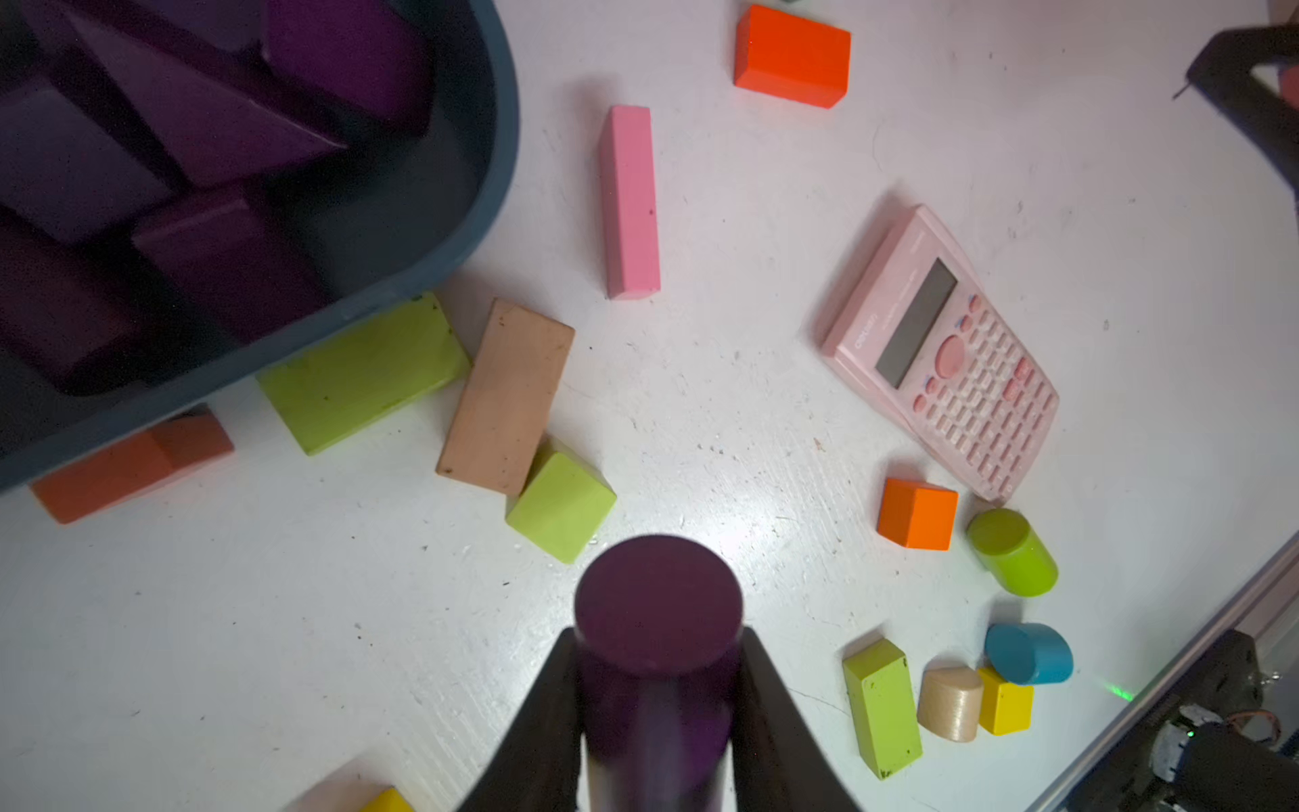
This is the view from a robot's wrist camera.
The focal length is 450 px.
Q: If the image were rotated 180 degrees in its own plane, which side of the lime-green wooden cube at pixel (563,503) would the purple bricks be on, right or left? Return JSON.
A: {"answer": "right"}
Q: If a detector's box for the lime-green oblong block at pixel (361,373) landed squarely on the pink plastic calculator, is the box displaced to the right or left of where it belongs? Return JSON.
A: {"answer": "right"}
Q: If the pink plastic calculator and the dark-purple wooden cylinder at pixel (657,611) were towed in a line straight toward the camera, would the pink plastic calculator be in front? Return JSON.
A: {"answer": "no"}
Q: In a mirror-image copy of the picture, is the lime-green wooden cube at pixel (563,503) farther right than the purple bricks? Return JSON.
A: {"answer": "no"}
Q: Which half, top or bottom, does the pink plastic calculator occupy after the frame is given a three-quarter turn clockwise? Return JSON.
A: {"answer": "top"}
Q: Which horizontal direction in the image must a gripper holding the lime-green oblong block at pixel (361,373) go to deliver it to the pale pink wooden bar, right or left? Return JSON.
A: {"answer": "right"}
